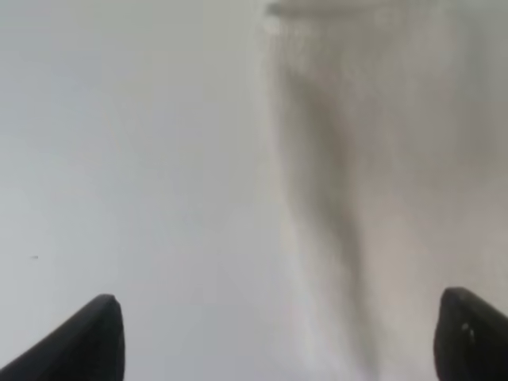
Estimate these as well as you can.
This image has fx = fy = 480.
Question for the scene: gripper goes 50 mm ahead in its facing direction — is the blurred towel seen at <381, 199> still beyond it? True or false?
True

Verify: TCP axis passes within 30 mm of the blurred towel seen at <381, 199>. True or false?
False

